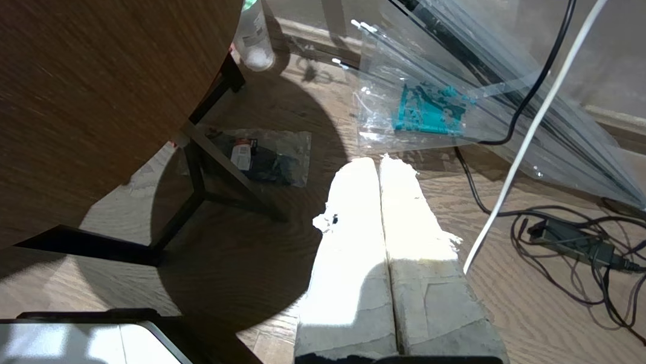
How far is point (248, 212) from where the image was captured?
69.5cm

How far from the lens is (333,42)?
0.733 m

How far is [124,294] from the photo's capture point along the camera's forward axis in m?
0.680

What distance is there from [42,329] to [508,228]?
65.4 cm

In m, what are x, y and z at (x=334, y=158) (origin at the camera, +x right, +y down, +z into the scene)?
(0.020, -0.042, 0.704)

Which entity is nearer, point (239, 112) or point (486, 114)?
point (486, 114)

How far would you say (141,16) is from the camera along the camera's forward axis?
18.5 centimetres

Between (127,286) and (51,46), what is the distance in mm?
618

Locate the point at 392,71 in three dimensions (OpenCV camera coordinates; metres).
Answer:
(0.097, -0.155, 0.546)

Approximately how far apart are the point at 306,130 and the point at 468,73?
1.051ft

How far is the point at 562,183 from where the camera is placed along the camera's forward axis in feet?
1.950

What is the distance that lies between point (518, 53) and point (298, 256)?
451mm

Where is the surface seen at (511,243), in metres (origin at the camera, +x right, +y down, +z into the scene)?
(0.318, 0.105, 0.639)

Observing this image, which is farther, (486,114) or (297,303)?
(297,303)

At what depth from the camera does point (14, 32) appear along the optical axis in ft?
0.482

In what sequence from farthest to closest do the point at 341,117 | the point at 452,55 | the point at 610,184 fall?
1. the point at 341,117
2. the point at 610,184
3. the point at 452,55

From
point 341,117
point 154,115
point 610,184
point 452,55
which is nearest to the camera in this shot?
point 154,115

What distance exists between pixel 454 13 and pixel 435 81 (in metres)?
0.087

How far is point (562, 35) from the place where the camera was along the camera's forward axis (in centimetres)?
36.7

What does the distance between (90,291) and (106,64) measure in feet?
2.091

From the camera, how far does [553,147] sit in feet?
1.788

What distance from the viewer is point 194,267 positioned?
2.223 ft

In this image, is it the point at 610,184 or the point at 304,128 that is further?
the point at 304,128
